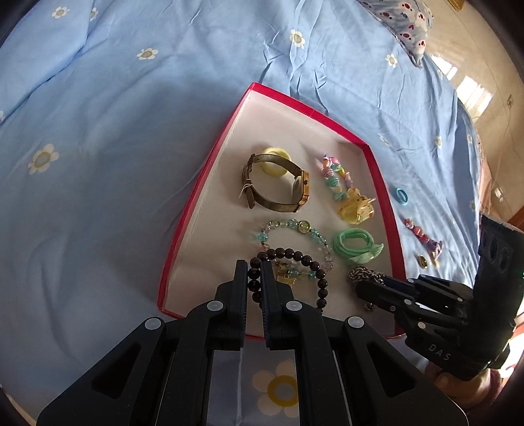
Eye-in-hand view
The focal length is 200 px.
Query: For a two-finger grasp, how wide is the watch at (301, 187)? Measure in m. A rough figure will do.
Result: 0.06 m.
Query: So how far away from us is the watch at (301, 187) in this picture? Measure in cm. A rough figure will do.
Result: 17 cm.
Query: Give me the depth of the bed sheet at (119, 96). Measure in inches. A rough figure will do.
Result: 8 in.
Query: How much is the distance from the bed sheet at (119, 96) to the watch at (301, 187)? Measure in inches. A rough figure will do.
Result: 11 in.
